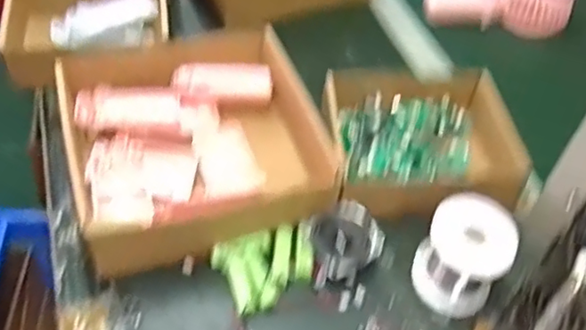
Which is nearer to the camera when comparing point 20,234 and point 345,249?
point 345,249

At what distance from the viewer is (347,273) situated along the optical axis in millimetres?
501

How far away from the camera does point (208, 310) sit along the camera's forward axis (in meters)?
0.479

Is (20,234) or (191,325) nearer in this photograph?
(191,325)

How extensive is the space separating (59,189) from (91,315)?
12.2 cm

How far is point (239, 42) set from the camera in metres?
0.630

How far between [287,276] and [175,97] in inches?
8.24

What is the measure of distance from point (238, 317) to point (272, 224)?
8.4cm

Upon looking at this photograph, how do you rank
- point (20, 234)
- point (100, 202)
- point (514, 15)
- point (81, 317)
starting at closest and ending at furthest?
point (81, 317) → point (100, 202) → point (514, 15) → point (20, 234)

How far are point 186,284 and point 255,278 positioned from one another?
57 mm

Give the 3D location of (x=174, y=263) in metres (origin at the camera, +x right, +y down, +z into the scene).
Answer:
(-0.098, 0.081, 0.505)

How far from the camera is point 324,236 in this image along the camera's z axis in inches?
20.02

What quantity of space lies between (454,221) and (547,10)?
41.6cm

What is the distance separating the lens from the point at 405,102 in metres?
0.615

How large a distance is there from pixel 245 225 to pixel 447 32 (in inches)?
17.05

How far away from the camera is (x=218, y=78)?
23.34 inches

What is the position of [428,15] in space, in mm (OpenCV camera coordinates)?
(171, -188, 773)

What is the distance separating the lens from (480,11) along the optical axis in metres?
0.775

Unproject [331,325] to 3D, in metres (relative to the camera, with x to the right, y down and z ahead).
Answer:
(0.030, 0.124, 0.478)

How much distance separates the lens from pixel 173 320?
1.546ft

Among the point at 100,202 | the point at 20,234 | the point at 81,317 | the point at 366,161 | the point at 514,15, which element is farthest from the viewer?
the point at 20,234

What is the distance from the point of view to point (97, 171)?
0.533m
